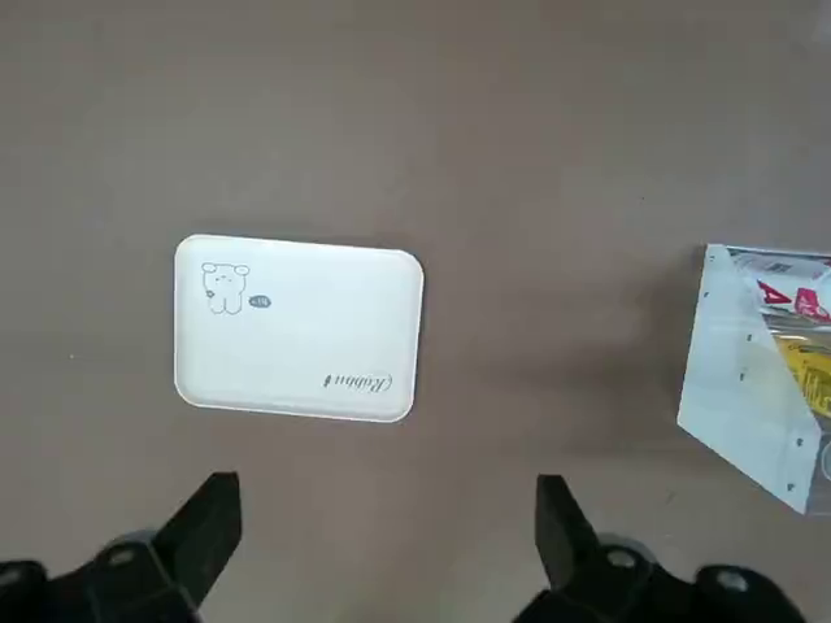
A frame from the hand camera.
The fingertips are four hundred eighty-four millimetres off the table.
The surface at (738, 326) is eighty-six millimetres above the table.
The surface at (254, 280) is zero millimetres above the table.
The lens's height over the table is six hundred thirty millimetres.
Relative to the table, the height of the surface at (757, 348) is one hundred twenty-three millimetres.
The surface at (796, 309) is one hundred thirty-two millimetres above the table.
